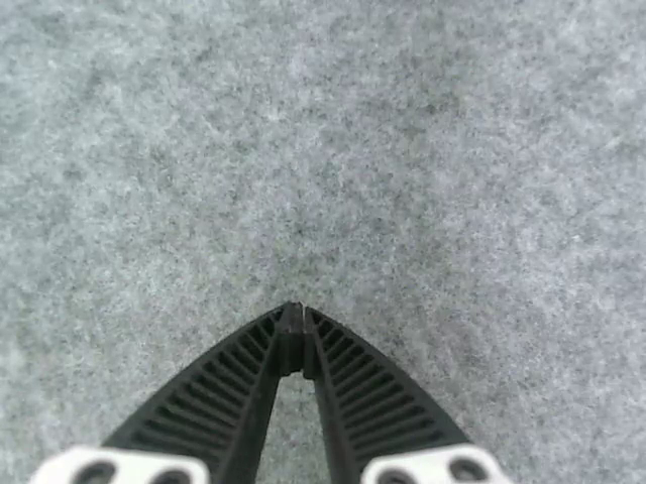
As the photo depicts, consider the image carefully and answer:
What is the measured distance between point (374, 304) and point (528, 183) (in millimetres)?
61

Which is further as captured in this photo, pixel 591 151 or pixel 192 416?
pixel 591 151

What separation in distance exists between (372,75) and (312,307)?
0.077m

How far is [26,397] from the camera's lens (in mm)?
138

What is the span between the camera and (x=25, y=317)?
0.459 feet

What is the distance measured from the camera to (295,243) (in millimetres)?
142

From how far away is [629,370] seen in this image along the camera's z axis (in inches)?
5.36

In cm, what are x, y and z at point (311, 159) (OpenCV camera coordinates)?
(-0.7, -2.6, 14.5)

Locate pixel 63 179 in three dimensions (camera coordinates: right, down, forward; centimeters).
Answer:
(-8.6, -2.0, 14.5)

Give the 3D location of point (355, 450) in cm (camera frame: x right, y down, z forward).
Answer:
(0.4, 3.5, 7.8)

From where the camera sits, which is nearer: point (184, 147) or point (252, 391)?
point (252, 391)

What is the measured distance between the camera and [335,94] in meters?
0.147

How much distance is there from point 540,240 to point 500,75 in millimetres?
55

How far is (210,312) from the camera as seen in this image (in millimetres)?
140

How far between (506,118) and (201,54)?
10.0 cm

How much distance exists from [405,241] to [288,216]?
0.037m

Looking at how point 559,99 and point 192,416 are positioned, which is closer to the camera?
point 192,416

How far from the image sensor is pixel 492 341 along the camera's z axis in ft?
0.452

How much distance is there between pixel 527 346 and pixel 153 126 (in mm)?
135

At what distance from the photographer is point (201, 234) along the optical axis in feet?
0.466

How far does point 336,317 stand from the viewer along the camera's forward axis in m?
0.139
